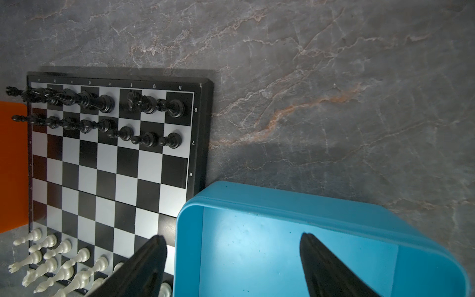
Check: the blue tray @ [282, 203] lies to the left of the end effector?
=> No
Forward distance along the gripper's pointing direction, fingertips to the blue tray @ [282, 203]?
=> 3.7 cm
